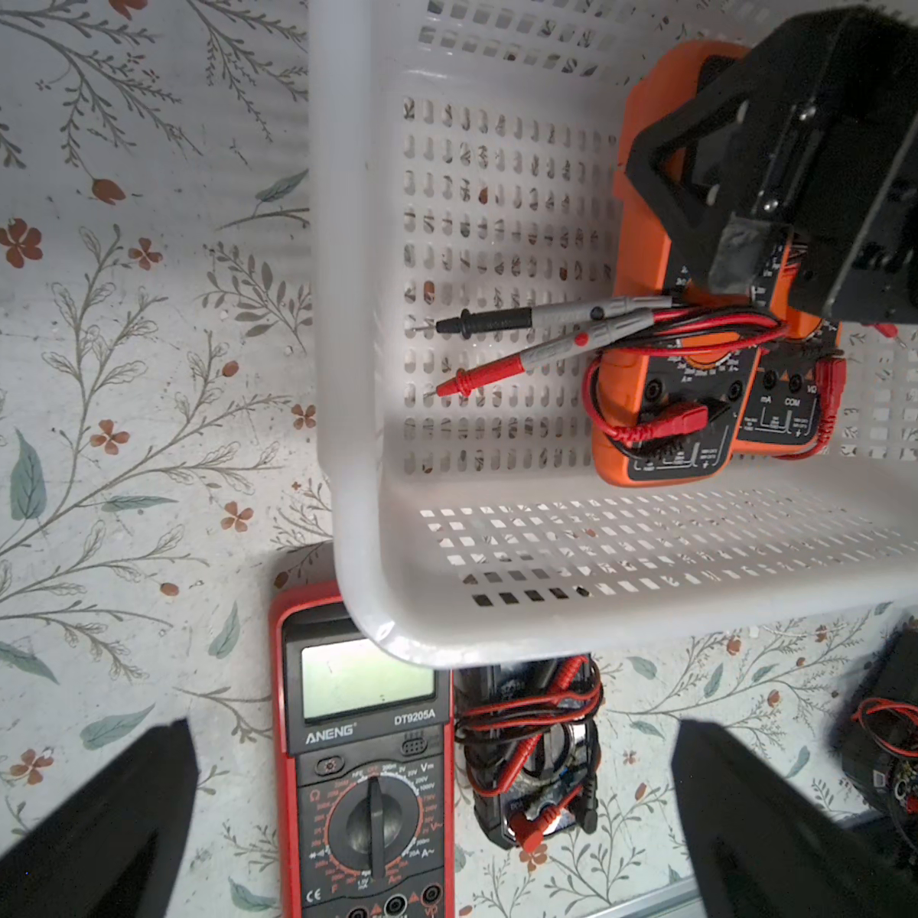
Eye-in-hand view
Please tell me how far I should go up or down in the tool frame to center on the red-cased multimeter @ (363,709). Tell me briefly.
Move 12 cm down.

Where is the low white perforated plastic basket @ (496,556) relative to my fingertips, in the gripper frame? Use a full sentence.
Move the gripper 3 cm to the right, 5 cm down and 12 cm forward.

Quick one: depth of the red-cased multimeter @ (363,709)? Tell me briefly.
Estimated at 24 cm.

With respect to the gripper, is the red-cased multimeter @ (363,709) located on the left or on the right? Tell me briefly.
Left, no doubt.

